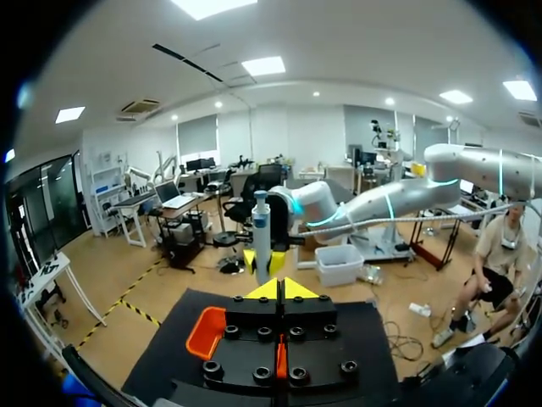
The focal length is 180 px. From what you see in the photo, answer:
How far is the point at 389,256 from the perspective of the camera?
1.74m

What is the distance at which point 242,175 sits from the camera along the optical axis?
3672mm

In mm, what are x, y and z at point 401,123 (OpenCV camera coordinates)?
(3692, -2676, 4021)

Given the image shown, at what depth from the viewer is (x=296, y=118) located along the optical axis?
4429mm

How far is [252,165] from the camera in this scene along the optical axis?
4416 mm

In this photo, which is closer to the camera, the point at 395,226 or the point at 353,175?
the point at 395,226

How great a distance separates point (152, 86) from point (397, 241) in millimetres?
4342

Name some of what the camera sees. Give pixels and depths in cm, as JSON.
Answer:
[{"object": "pipette", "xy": [261, 238], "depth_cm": 24.3}]

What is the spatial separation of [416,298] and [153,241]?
366.4cm

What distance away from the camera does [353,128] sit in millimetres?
4361

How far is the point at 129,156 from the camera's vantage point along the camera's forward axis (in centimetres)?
331.7

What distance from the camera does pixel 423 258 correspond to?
5.586ft

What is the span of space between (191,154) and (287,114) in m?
3.28

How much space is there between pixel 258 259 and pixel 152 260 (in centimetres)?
249.6

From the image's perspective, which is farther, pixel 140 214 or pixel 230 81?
pixel 140 214

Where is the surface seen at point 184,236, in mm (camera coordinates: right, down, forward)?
(-1312, 345, 2213)

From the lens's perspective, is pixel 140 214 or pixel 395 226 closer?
pixel 395 226

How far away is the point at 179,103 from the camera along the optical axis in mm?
3028
